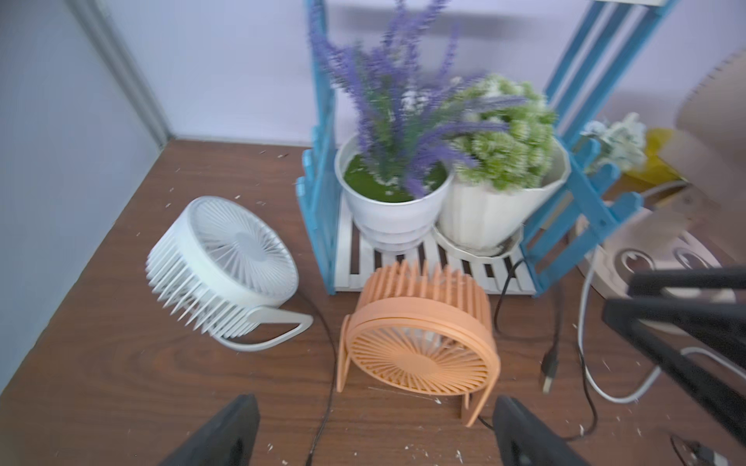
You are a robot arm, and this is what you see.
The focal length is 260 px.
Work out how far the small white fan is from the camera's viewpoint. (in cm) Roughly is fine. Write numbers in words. twenty-three centimetres
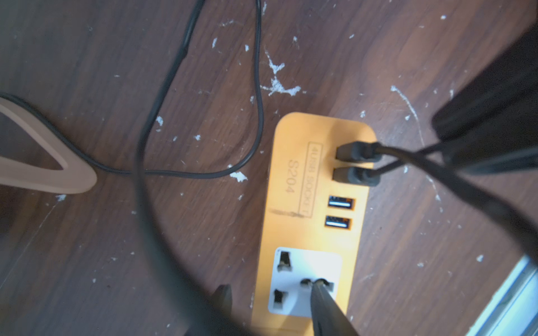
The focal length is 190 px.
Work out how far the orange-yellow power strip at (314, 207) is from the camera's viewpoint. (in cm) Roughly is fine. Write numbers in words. nine centimetres
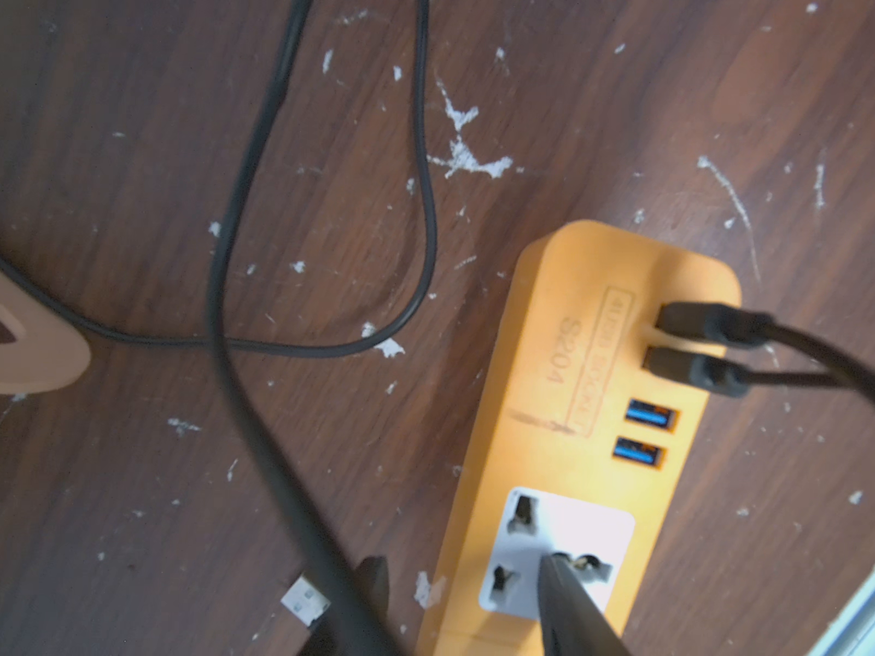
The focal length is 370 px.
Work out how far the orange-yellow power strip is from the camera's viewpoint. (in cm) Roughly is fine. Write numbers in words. nine centimetres
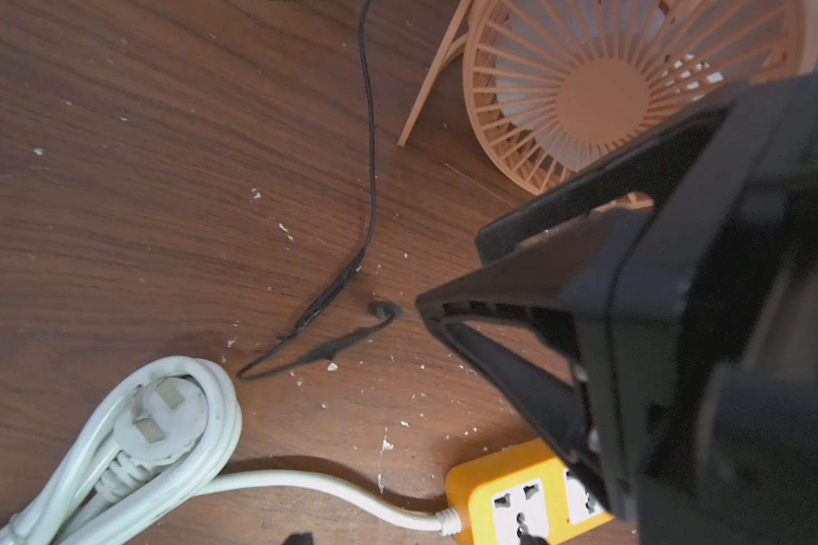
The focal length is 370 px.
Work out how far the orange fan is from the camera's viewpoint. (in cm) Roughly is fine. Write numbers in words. fifteen centimetres
